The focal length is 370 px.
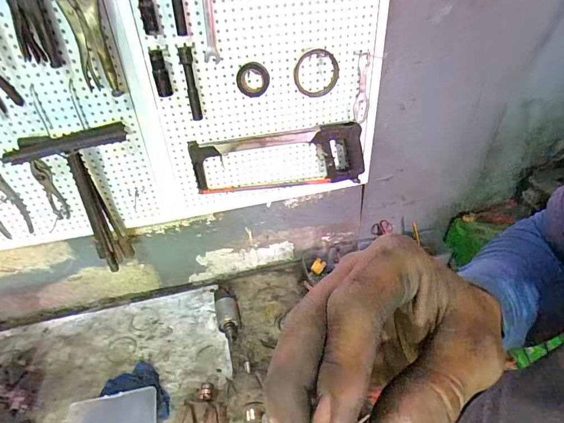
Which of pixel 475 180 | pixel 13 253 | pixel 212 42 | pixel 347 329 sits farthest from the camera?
pixel 475 180

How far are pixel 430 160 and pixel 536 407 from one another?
0.93m

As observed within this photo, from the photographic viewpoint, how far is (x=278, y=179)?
3.046 ft

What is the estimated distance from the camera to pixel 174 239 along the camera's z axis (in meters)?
1.01

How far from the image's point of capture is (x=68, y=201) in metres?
0.81

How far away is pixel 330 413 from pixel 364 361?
21 mm

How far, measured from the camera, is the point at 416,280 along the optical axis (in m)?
0.17

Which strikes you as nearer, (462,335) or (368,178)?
(462,335)

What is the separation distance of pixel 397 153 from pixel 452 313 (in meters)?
0.91

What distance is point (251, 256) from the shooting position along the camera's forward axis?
1134 millimetres

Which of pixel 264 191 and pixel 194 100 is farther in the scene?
pixel 264 191

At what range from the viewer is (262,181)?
0.92 meters

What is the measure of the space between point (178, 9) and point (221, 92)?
16.5 centimetres

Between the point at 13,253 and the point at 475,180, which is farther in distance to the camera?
the point at 475,180

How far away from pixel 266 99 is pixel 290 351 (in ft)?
2.30

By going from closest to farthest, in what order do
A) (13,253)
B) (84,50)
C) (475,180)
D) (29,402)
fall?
(84,50), (29,402), (13,253), (475,180)

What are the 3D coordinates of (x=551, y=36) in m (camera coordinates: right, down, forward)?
(0.659, -0.427, 0.916)

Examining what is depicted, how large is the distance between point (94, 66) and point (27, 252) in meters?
0.52

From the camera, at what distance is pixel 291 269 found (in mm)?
1195

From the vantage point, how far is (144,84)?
711 millimetres

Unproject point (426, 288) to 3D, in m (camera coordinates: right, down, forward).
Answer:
(0.065, 0.035, 0.169)

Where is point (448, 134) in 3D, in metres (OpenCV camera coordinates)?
(0.478, -0.219, 1.072)

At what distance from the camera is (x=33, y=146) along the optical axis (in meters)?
0.72
